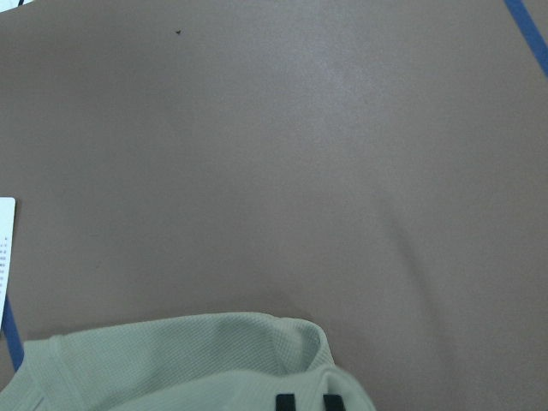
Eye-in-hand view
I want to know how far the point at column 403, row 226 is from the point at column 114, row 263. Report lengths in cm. about 19.4 cm
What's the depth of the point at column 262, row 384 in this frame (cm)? about 20.6 cm
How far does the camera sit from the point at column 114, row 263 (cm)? about 27.0 cm
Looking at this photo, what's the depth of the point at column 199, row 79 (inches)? about 11.1 in
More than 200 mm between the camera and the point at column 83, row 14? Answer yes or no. yes
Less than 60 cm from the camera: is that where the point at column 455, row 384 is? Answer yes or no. yes
